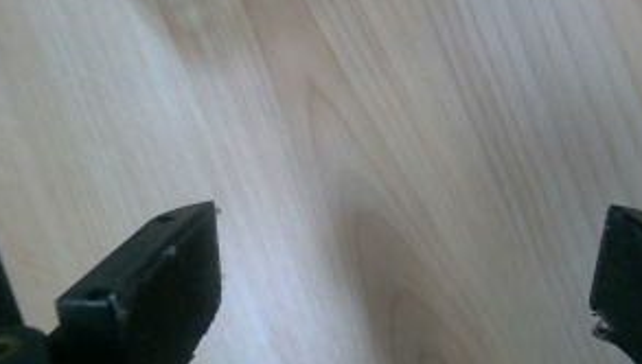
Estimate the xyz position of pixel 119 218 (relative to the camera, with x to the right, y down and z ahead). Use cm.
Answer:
(-7.0, 1.3, 17.2)

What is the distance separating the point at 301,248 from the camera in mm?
162

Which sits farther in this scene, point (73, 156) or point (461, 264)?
point (73, 156)

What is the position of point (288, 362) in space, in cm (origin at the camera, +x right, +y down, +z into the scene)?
(-1.1, 6.1, 15.9)

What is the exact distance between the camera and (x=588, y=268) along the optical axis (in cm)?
14.8

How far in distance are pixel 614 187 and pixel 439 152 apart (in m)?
0.06

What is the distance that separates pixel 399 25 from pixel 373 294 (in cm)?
9.3

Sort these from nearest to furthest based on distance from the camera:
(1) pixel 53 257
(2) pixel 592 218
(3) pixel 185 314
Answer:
(3) pixel 185 314 < (2) pixel 592 218 < (1) pixel 53 257

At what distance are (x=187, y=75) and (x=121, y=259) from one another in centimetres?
11.2

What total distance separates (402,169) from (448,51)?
0.04 meters

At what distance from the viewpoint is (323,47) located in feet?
0.55

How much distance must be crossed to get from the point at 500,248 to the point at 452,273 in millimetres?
18

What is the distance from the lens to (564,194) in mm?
151

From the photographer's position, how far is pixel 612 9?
155mm

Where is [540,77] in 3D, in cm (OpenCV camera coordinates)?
(7.4, -3.5, 15.6)

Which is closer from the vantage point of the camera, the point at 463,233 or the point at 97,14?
the point at 463,233

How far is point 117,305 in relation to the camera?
0.211ft

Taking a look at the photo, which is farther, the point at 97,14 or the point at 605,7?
the point at 97,14

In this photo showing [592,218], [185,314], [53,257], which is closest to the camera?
[185,314]

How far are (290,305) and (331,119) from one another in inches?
2.56

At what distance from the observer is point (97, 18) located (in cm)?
18.1

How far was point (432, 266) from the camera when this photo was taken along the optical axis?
0.509ft

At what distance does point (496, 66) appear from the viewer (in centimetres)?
15.9
